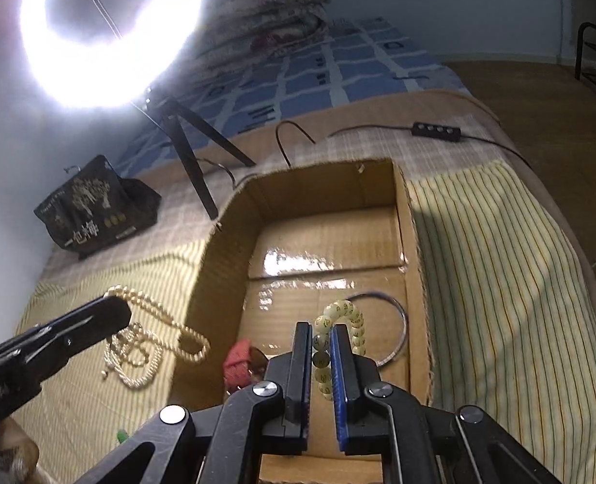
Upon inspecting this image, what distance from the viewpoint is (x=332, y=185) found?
295 millimetres

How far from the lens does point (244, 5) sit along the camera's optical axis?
2.456 feet

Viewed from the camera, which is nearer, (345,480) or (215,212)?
(345,480)

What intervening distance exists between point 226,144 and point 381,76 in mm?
399

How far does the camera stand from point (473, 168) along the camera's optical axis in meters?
0.294

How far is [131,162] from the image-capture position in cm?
75.3

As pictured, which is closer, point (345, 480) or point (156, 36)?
point (345, 480)

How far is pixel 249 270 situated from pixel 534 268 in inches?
10.97

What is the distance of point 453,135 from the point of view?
0.336 meters

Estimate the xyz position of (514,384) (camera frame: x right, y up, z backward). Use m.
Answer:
(0.161, -0.106, -0.160)

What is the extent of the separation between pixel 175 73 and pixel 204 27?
21.6cm

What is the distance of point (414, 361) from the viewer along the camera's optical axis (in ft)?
0.598

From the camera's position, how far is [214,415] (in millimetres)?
71

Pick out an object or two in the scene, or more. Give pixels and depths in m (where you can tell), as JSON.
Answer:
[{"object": "thin dark bangle", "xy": [398, 318]}, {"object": "cream bead bracelet", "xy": [347, 318]}, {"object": "box", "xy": [217, 255], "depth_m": 0.271}]

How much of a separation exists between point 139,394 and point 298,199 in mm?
278

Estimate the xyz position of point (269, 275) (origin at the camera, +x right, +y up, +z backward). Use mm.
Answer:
(-28, -33, -294)

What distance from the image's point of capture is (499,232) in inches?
9.23

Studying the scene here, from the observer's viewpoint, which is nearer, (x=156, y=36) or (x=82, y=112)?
(x=156, y=36)
